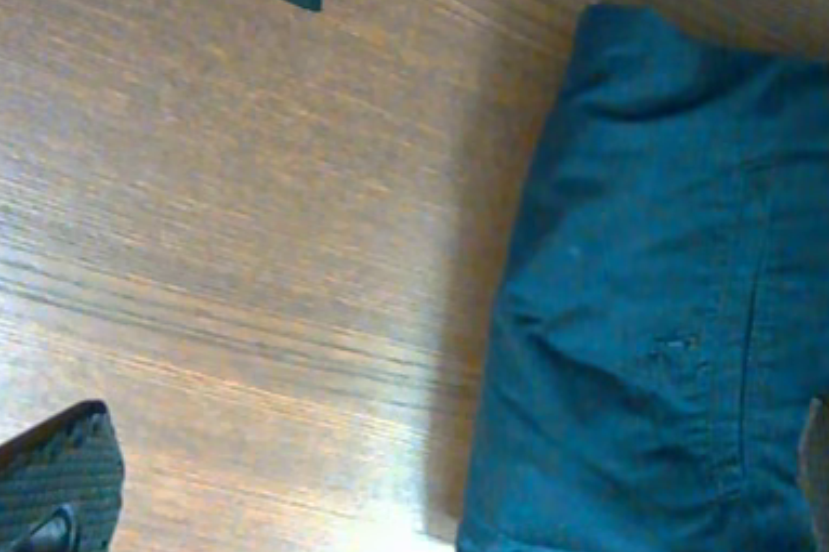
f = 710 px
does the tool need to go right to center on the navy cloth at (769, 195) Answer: Yes
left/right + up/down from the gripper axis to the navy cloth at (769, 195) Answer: To center the navy cloth at (769, 195) on the tool axis, the gripper moves 112 millimetres to the right and 44 millimetres down.
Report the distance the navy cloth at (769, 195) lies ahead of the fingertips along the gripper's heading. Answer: The approach-axis offset between the TCP and the navy cloth at (769, 195) is 160 millimetres.
